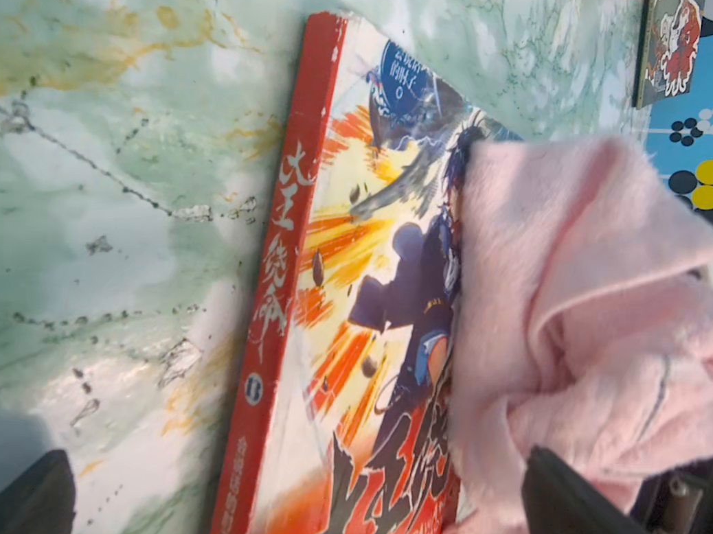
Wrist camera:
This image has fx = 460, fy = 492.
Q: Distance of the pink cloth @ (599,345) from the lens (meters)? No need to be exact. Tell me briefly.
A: About 0.16 meters.
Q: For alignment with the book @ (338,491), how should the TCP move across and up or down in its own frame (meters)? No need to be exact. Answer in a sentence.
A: Move 0.02 meters right and 0.05 meters down to align with the book @ (338,491).
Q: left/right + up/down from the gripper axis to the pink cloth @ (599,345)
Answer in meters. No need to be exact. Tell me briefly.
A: Move 0.11 meters right and 0.02 meters down.
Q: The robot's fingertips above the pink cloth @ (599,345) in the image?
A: No.
